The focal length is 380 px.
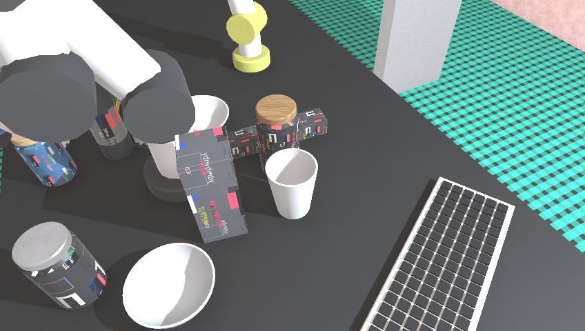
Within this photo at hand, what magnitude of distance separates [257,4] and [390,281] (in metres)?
0.701

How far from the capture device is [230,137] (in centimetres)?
75.0

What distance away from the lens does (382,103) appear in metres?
0.867

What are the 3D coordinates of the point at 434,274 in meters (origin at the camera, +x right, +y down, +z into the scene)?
(0.211, 0.162, 0.561)

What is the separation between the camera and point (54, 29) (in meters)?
0.444

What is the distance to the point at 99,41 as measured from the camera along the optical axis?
47.9cm

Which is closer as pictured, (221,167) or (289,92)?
(221,167)

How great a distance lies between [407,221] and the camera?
2.117ft

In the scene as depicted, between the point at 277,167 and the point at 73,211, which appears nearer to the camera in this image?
the point at 277,167

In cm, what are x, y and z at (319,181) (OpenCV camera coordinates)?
(5.1, 3.0, 71.3)

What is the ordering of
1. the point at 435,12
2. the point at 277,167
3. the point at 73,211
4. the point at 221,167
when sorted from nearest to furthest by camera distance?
1. the point at 221,167
2. the point at 277,167
3. the point at 73,211
4. the point at 435,12

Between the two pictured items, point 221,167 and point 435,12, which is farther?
point 435,12

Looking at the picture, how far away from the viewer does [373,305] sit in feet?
1.758

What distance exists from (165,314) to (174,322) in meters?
0.029

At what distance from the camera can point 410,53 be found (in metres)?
2.016

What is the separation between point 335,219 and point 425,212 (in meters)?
0.152

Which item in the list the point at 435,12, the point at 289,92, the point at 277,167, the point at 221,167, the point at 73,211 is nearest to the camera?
the point at 221,167

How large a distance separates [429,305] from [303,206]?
0.778 ft

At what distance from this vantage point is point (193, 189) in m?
0.530

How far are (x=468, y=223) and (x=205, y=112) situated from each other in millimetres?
580

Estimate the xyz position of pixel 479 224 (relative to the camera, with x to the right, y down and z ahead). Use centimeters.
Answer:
(30.4, 9.6, 61.7)

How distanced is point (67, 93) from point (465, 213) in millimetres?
610

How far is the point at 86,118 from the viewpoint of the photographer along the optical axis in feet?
1.548
